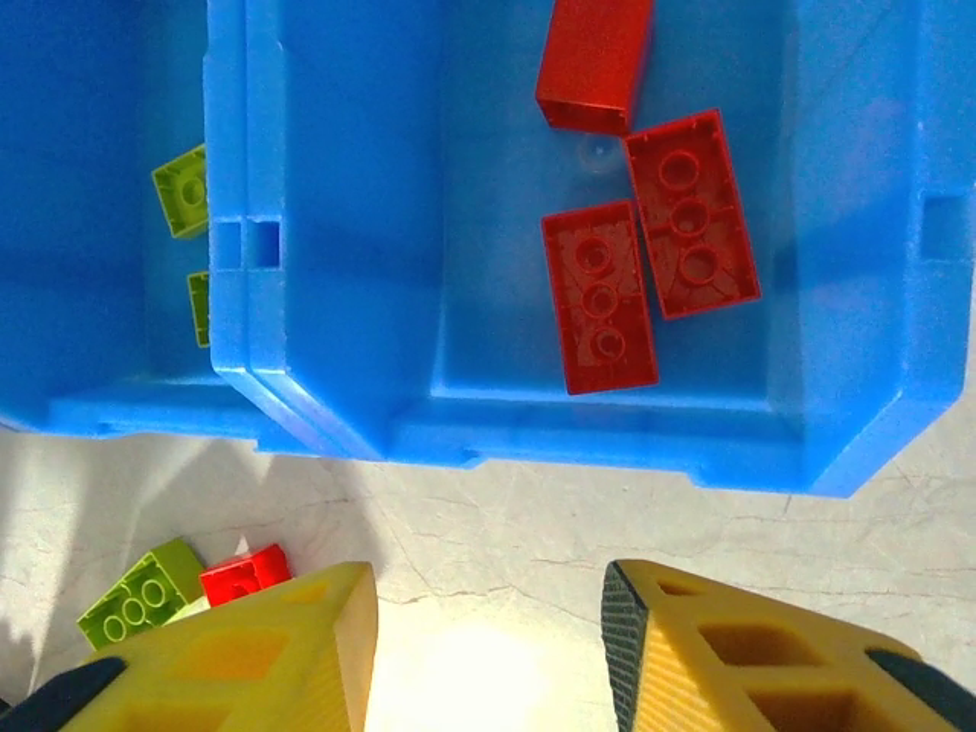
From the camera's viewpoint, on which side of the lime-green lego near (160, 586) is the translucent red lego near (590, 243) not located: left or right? left
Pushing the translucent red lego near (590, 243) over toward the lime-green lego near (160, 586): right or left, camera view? left
